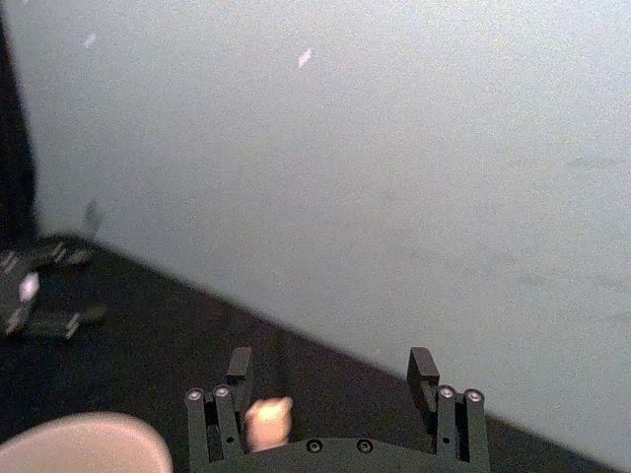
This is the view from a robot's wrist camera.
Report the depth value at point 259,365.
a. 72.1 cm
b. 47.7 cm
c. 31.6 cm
b
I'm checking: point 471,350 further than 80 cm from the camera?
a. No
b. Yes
a
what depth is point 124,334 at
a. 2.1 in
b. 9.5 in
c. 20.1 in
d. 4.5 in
c
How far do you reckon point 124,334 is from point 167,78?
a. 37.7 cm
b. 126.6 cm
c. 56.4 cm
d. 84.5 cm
a
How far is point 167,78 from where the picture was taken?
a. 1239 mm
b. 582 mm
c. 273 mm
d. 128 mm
b
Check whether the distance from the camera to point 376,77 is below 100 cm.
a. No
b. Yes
b
